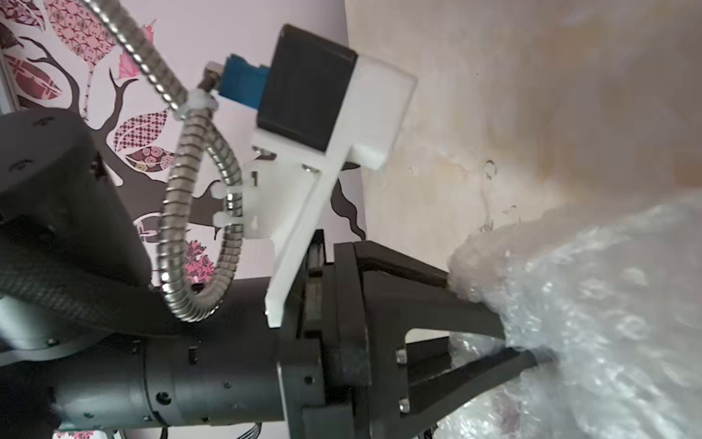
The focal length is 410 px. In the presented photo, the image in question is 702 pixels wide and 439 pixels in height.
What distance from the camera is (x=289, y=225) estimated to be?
5.74 inches

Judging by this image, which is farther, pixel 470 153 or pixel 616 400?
pixel 470 153

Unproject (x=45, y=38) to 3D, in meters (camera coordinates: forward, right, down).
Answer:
(0.483, -0.380, -0.208)

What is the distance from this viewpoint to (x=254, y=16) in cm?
55.0

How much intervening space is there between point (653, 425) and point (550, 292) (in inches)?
1.47

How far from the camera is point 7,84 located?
46.3 cm

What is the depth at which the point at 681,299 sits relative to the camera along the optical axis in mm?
99

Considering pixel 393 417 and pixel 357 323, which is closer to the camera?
pixel 357 323

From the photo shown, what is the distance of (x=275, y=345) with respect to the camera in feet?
0.496

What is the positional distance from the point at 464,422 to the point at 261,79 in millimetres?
152

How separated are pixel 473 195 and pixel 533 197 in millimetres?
66

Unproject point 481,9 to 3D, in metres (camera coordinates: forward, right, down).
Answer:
(0.279, 0.080, -0.123)

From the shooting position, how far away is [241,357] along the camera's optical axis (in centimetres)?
14.9

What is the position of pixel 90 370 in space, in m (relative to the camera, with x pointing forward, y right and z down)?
(0.149, -0.103, 0.055)

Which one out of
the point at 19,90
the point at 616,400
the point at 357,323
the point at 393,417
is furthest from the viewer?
the point at 19,90

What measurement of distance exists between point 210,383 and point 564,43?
0.221m

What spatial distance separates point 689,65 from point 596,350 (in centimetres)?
11.8

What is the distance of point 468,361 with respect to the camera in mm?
173

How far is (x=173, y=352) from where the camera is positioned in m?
0.149

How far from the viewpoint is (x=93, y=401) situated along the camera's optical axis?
14.9 centimetres

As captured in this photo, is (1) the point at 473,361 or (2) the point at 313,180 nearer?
(2) the point at 313,180

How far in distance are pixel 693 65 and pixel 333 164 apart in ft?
0.451

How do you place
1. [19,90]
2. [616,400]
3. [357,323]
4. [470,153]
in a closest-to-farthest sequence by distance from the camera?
[616,400] → [357,323] → [470,153] → [19,90]
